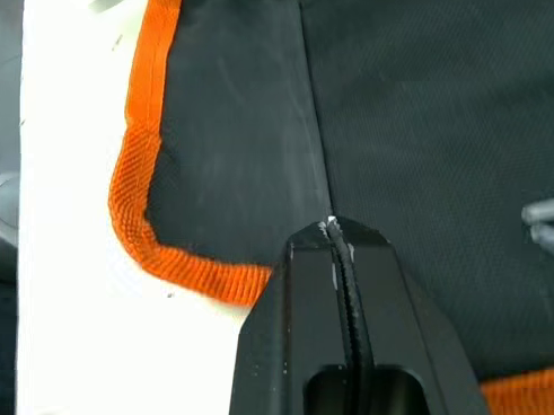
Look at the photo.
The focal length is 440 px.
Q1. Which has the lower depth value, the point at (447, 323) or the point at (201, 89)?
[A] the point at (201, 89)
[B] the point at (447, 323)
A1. B

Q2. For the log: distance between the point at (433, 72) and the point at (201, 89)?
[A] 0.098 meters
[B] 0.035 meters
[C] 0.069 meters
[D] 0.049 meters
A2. C

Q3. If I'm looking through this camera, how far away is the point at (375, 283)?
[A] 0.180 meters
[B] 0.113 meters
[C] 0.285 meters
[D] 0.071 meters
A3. D

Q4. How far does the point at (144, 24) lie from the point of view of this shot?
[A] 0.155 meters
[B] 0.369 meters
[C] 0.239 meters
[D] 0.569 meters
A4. A

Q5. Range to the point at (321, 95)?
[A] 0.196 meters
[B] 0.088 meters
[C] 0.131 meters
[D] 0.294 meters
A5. C

